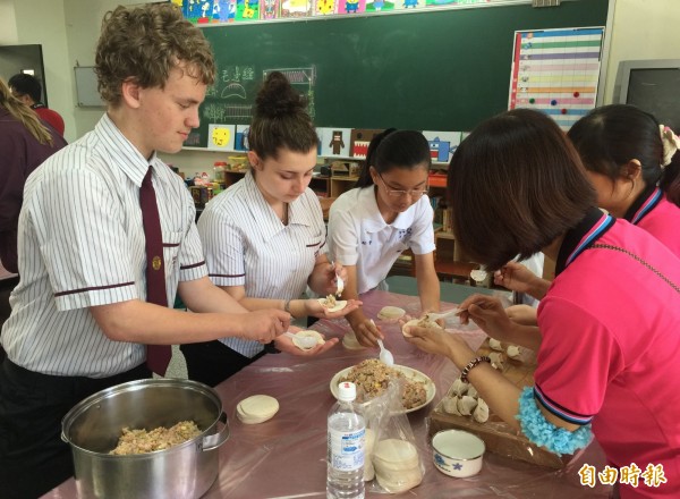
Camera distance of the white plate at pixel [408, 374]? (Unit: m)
roughly 1.714 meters
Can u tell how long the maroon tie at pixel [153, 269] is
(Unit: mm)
roughly 428 millimeters
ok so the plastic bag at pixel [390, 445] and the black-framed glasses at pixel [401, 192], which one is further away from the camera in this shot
the black-framed glasses
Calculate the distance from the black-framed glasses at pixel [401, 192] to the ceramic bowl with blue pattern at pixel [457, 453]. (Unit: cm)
roughly 88.8 centimeters
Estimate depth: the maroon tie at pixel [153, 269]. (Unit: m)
roughly 1.534 meters
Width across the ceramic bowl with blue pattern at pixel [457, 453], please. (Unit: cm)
roughly 10.0 centimeters
